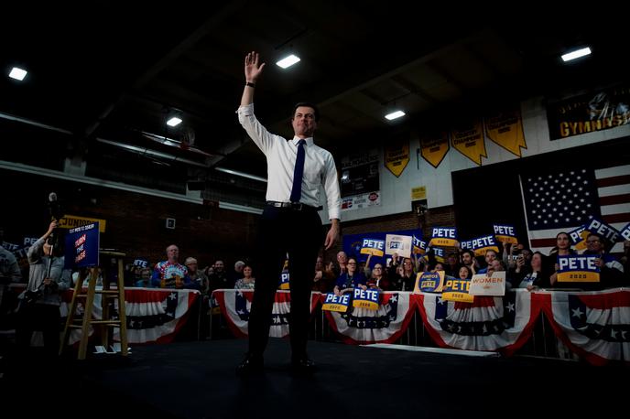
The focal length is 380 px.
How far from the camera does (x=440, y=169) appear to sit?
33.8 feet

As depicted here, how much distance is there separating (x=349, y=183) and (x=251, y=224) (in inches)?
159

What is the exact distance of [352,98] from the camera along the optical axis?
9594mm

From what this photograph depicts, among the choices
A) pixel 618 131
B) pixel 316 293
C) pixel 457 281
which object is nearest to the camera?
pixel 457 281

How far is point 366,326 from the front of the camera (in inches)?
225

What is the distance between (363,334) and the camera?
18.7ft

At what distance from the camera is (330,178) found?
8.05 ft

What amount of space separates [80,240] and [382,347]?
2859 mm

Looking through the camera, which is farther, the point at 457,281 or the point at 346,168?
the point at 346,168

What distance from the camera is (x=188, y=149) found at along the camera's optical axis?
10750 mm

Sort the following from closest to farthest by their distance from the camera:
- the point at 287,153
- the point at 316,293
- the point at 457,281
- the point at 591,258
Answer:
1. the point at 287,153
2. the point at 591,258
3. the point at 457,281
4. the point at 316,293

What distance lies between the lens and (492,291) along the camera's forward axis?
4.61 meters

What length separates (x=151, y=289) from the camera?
563 centimetres

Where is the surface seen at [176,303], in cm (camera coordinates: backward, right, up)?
(-589, -216, -146)

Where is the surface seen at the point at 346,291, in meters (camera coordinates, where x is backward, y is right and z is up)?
(-5.92, 0.50, -1.29)

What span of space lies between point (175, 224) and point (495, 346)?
9.96 meters

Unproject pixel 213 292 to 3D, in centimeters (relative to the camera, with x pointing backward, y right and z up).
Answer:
(-645, -173, -142)

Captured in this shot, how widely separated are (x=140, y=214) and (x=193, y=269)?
5.01 metres

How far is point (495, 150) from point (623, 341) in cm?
643

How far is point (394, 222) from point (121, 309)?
8.93m

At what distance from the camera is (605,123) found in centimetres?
785

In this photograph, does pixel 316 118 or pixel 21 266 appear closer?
pixel 316 118

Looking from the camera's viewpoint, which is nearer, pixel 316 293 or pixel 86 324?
pixel 86 324
